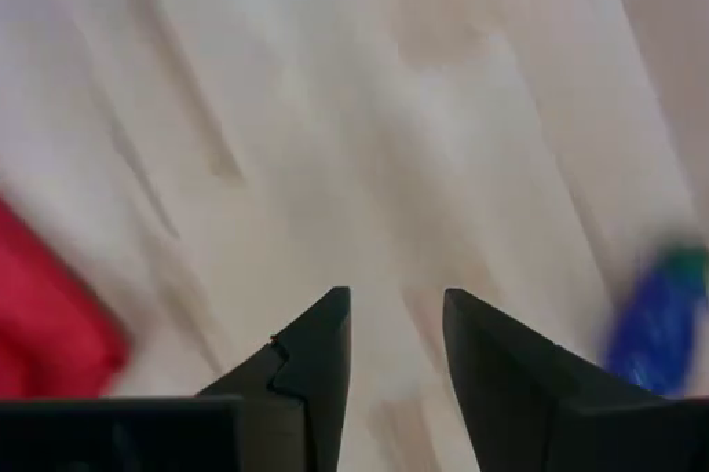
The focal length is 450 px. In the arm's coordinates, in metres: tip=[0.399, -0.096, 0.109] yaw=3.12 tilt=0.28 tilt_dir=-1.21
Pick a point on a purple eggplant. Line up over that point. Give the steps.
Purple eggplant: pixel (658, 319)
Going straight down, the gripper lands at: (403, 249)
Error right in the picture ≈ 0.105 m
Error up in the picture ≈ -0.024 m
Picture right, in the arm's axes = (cos(yaw), sin(yaw)) = (cos(3.12), sin(3.12)) = (-1.000, 0.022)
Picture up, in the arm's axes = (-sin(yaw), cos(yaw)) = (-0.022, -1.000)
Move = error right × picture right + error up × picture up = 0.105 × (-1.000, 0.022) + (-0.024) × (-0.022, -1.000) = (-0.104, 0.026) m
New position = tip + move = (0.399, -0.096) + (-0.104, 0.026) = (0.295, -0.070) m
Length of the move = √((-0.104)² + 0.026²) = 0.107 m
Lined up before the move (within 0.02 m)? 0.107 ≥ 0.02, so no
